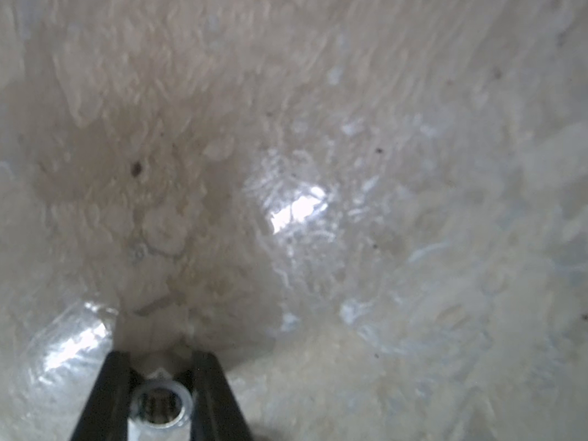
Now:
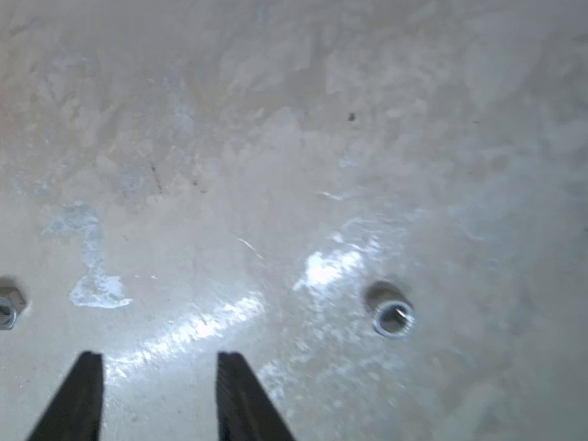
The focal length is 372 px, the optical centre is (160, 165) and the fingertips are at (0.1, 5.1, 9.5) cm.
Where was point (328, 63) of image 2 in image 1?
[68, 58]
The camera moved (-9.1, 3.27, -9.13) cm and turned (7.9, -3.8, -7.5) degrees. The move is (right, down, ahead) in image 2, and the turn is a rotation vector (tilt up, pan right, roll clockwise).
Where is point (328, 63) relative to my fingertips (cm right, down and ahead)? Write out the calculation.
Same point in image 1: (68, 58)
Lens distortion: small
With the camera's turn undone = (68, 58) rotated by (-7.9, 3.8, 7.5) degrees = (107, 104)
Shift in x = 107 - 328 = -221 px
Pixels from centre = 107 - 160 = -53 px
Depth = (focal length * move right - pixels from centre * move ahead) / shift = (372 * (-9.1) - (-53) * (-9.13)) / (-221) = (-3385.2 - 483.89) / (-221) = -3869.09 / (-221) = 17.5 cm
Right of the camera ~ 7.9 cm
Down from the camera ~ -4.5 cm
Offset = (right, down, depth) - fingertips = (7.9, -4.5, 17.5) - (0.1, 5.1, 9.5) = (7.8, -9.6, 8.0) cm
Is that point where the fingertips would close? no
